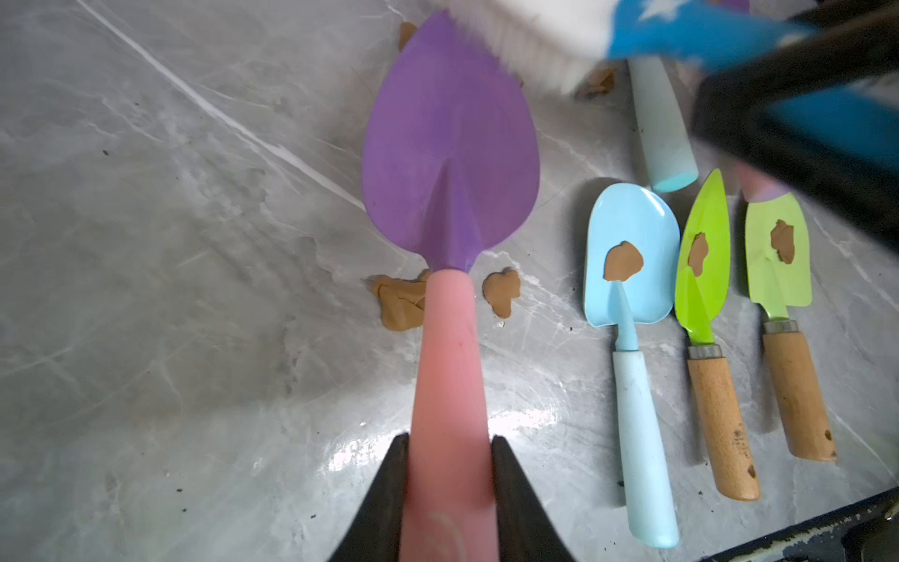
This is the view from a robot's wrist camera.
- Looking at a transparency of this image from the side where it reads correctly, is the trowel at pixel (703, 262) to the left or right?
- right
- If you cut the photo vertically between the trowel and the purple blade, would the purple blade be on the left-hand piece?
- yes
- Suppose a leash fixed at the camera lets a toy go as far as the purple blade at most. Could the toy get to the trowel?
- no
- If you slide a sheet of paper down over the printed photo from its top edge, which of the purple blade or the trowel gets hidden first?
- the purple blade
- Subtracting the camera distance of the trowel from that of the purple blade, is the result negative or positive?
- negative
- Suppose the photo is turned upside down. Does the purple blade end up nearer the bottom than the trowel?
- yes
